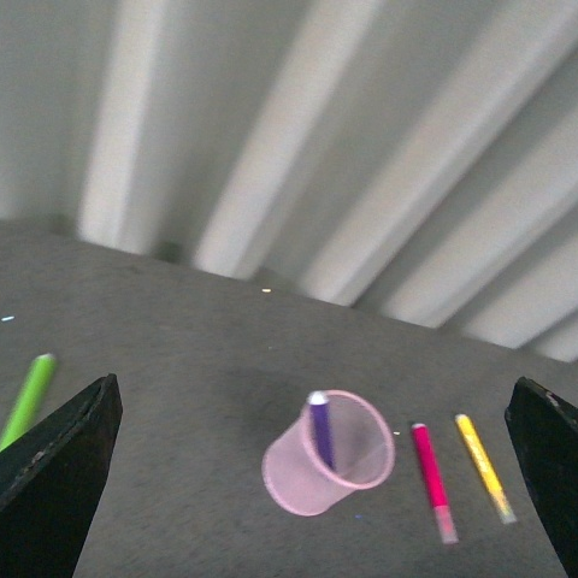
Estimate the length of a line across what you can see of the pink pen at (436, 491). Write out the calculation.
Real size: about 13.2 cm
Opposite edges: (417, 423), (451, 542)
Size in pixels = sqrt((451 - 417)^2 + (542 - 423)^2) = 124 px
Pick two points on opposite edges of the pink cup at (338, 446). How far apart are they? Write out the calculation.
Real size: about 12.7 cm
Opposite edges: (269, 490), (382, 419)
Size in pixels = sqrt((382 - 269)^2 + (490 - 419)^2) = 133 px
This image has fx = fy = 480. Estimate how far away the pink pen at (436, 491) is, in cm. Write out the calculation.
Distance = focal length * real size / size in pixels = 480 * 13.2 / 124 = 51.1 cm
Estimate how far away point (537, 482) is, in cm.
9.0
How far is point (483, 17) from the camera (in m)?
0.42
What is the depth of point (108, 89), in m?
0.44
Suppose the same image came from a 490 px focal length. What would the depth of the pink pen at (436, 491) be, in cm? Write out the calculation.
Distance = focal length * real size / size in pixels = 490 * 13.2 / 124 = 52.2 cm
